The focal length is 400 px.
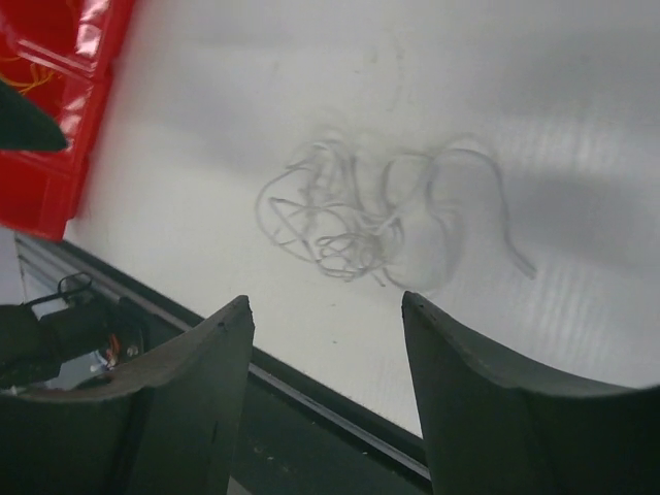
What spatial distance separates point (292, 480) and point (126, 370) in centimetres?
32.7

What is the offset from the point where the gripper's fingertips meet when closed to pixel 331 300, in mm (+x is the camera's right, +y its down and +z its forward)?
(2, 16, 140)

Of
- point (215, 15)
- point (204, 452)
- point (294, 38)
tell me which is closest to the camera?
point (204, 452)

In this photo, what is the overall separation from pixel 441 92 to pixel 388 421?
0.217m

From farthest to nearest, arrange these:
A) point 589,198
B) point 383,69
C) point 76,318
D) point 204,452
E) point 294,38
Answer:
1. point 76,318
2. point 294,38
3. point 383,69
4. point 589,198
5. point 204,452

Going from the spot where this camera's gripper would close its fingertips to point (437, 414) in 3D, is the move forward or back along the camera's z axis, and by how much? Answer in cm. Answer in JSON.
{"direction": "back", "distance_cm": 4.8}

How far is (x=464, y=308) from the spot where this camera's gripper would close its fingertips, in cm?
11.3

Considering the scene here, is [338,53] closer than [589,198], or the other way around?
[589,198]

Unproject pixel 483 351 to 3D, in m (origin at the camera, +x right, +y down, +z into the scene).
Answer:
(0.034, 0.022, 0.089)

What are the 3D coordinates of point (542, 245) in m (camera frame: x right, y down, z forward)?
(0.105, -0.004, 0.198)

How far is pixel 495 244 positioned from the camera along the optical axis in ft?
0.696

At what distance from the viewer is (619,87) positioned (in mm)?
168

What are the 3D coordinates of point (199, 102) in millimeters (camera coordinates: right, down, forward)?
(-108, -123, 327)

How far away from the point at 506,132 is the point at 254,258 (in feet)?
0.687

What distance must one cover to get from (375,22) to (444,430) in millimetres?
216

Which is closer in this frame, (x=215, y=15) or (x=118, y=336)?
(x=215, y=15)

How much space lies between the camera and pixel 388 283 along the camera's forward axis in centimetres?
25.7

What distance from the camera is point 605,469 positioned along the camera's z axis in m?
0.045

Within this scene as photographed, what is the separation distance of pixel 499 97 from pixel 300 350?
0.224 metres

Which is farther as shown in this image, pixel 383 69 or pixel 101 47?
pixel 101 47

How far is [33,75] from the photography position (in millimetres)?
423

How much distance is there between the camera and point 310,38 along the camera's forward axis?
0.253 metres

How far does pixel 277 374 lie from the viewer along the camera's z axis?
34.4 centimetres

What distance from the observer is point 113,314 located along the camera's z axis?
493 mm

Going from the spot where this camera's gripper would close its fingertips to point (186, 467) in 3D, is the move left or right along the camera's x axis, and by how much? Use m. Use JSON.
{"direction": "left", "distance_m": 0.027}

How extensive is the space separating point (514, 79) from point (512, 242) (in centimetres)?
7.9

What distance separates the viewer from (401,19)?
0.216 meters
